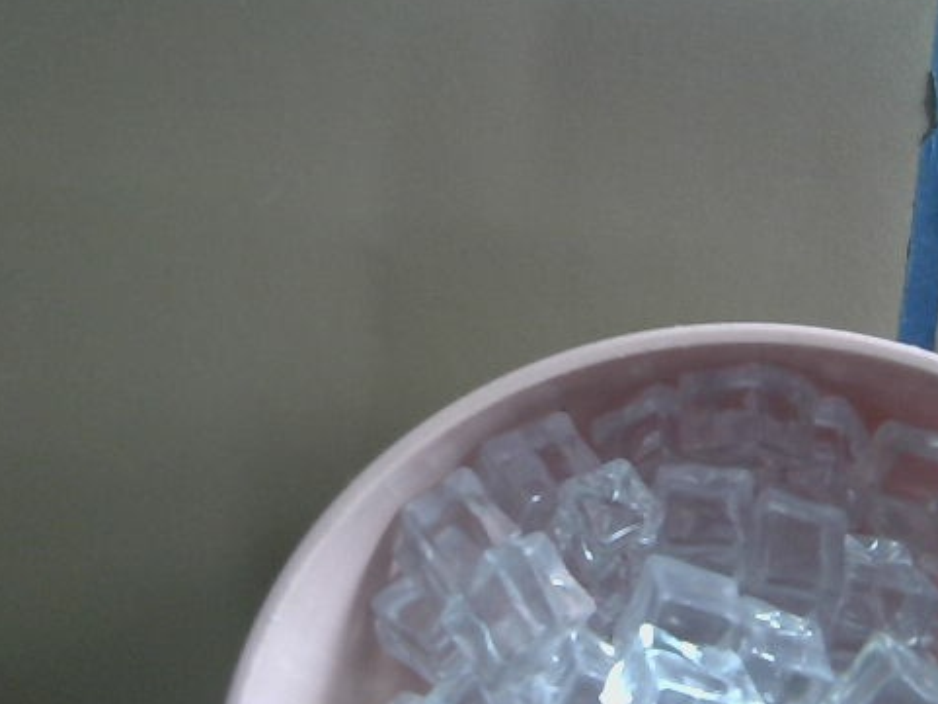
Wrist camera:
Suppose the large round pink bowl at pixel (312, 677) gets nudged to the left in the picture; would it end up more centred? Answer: No.
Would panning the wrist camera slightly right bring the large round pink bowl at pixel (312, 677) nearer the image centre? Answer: No.
